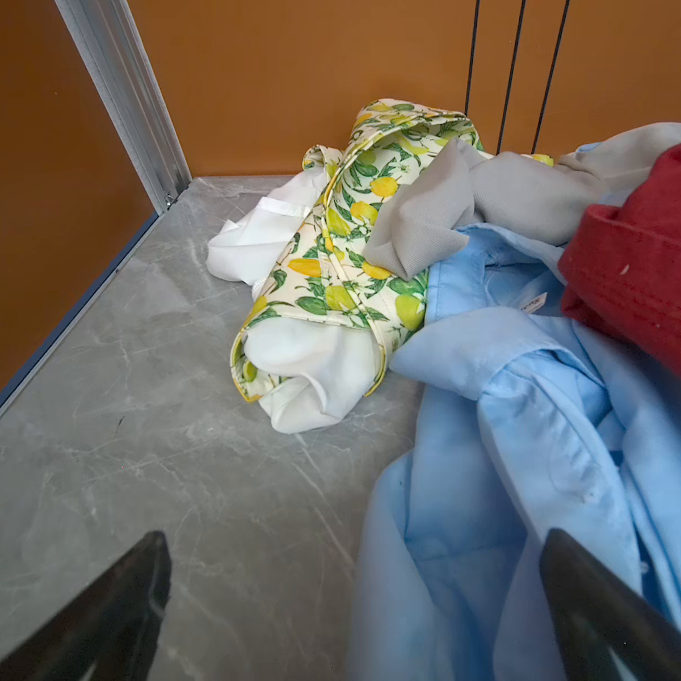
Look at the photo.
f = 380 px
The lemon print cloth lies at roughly 23.5 cm from the camera.
